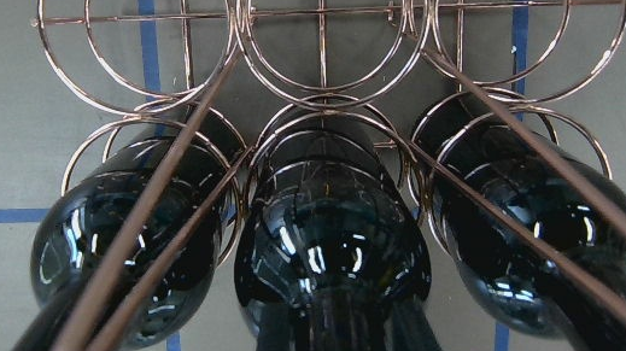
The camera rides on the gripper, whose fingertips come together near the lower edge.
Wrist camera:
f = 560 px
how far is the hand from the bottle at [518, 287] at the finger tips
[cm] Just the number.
8.6
